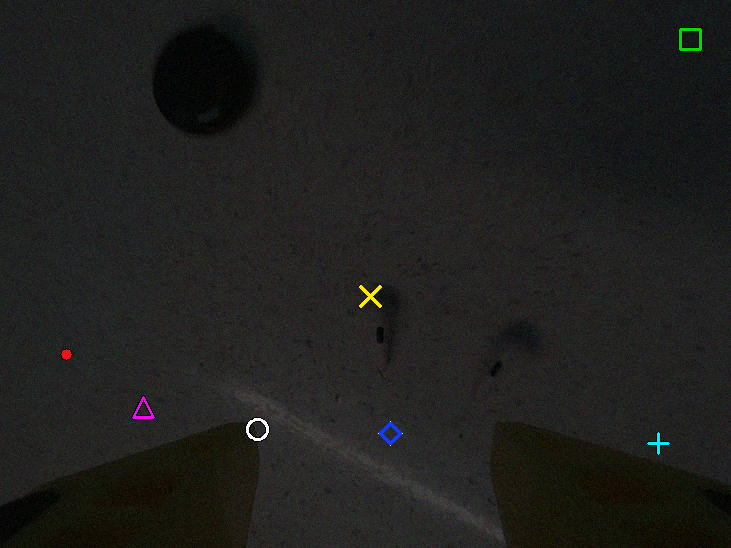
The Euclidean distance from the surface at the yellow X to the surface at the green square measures 15.8 cm.
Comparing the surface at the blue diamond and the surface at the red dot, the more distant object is the surface at the red dot.
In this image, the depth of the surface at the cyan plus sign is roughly 17.7 cm.
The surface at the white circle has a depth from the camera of 22.8 cm.
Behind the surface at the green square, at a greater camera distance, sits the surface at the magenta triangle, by 8.4 cm.
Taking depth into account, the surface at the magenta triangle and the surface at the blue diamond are 14.1 cm apart.
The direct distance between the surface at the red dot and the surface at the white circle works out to 12.9 cm.
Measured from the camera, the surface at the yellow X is 20.6 cm away.
